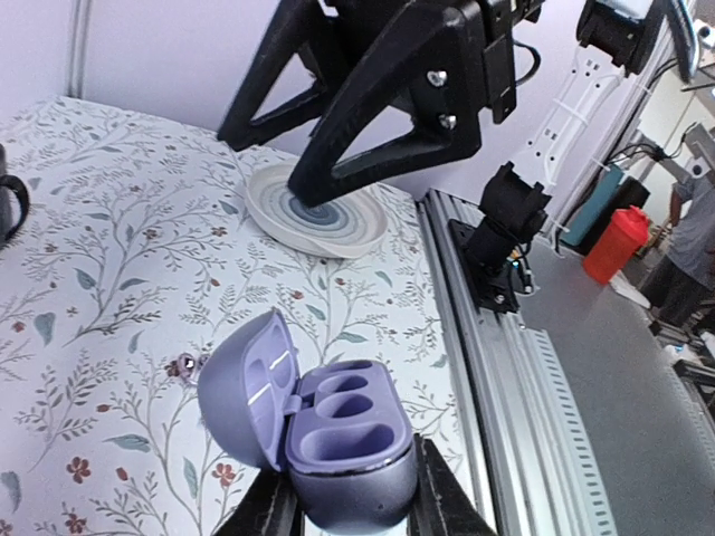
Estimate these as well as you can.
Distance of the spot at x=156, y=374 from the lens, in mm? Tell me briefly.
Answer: Somewhere near 245 millimetres.
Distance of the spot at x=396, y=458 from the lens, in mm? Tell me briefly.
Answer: Somewhere near 65 millimetres.
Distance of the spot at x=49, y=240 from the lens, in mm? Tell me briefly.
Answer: Somewhere near 289 millimetres.
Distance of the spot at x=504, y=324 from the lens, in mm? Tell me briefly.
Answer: Somewhere near 444 millimetres.
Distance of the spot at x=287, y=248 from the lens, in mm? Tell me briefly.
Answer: Somewhere near 415 millimetres.
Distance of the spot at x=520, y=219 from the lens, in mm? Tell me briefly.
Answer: Somewhere near 442 millimetres.
